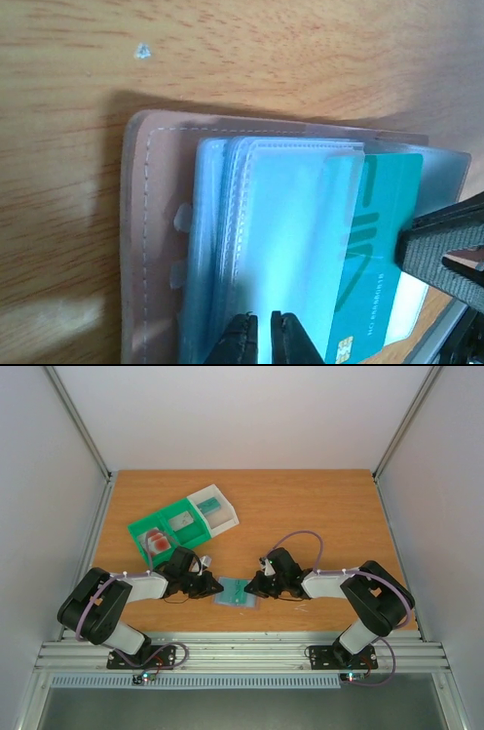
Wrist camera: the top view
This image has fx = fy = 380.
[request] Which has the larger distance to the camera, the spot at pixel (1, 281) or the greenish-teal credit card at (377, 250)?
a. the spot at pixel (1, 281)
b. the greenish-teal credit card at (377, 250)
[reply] b. the greenish-teal credit card at (377, 250)
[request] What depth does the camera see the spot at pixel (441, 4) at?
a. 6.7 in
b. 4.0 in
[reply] a. 6.7 in
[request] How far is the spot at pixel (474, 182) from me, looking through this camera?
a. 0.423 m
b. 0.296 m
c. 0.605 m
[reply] b. 0.296 m
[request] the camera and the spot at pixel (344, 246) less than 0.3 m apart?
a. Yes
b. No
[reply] a. Yes
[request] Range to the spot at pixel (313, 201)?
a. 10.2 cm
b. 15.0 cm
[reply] a. 10.2 cm
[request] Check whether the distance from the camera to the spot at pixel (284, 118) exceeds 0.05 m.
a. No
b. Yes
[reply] b. Yes
